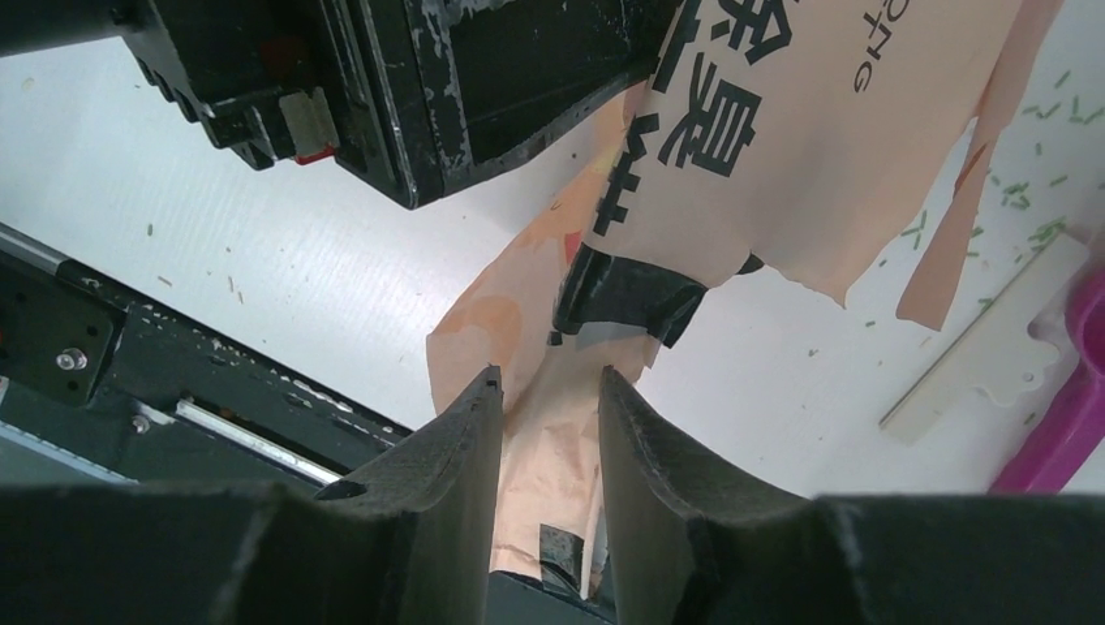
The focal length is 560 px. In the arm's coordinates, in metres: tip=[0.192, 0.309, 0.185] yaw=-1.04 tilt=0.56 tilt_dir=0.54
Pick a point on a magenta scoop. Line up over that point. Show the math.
Magenta scoop: at (1065, 439)
Going straight down, the gripper lands at: (551, 376)
Offset right in the picture ~ 0.300 m
Offset up in the picture ~ -0.113 m
Picture right, in the arm's axes = (cos(yaw), sin(yaw)) = (cos(-1.04), sin(-1.04)) = (0.506, -0.862)
Picture up, in the arm's axes = (-sin(yaw), cos(yaw)) = (0.862, 0.506)
Move = offset right * picture right + offset up * picture up = 0.300 * (0.506, -0.862) + (-0.113) * (0.862, 0.506) = (0.054, -0.316) m
New position = tip + move = (0.192, 0.309) + (0.054, -0.316) = (0.246, -0.007) m
Length of the move = sqrt(0.054**2 + (-0.316)**2) = 0.321 m
Lined up already (within 0.02 m)? 0.321 >= 0.02, so no
